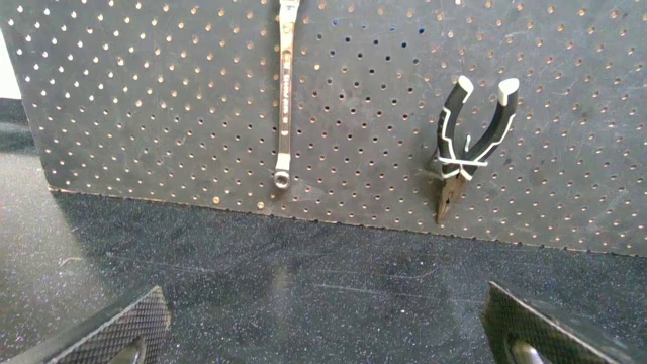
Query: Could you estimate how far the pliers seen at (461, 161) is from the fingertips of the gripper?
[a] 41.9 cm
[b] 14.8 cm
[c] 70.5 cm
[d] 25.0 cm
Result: [d] 25.0 cm
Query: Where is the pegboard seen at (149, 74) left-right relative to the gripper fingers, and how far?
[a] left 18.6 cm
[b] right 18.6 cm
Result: [a] left 18.6 cm
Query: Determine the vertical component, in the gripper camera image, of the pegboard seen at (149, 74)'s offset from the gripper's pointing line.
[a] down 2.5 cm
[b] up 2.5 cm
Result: [b] up 2.5 cm
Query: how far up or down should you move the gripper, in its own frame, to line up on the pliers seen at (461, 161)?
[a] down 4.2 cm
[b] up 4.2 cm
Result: [a] down 4.2 cm
